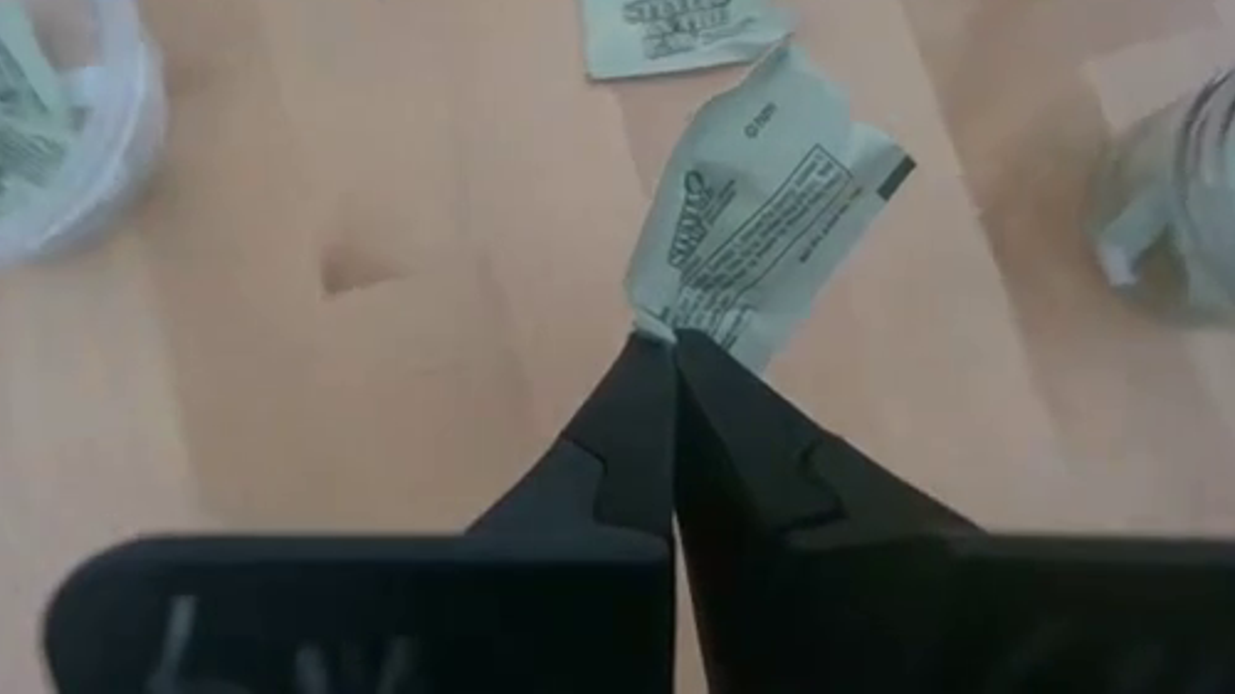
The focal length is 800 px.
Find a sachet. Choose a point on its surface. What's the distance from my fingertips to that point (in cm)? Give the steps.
Where the fingertips would meet: at (649, 385), depth ≈ 10.9 cm
Sachet: at (764, 206), depth ≈ 10.9 cm
Ahead = object depth − fingertip depth = 10.9 − 10.9 = 0.0 cm
Right of the fingertips ≈ 1.6 cm
Down from the fingertips ≈ -2.4 cm
Distance = √(ahead² + right² + down²) = √(0.0² + 1.6² + (-2.4)²) = 2.9 cm
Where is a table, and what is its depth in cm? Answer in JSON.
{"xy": [403, 176], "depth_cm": 23.1}
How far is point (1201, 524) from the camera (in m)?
0.22
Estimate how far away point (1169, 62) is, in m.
0.24
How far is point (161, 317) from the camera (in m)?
0.22
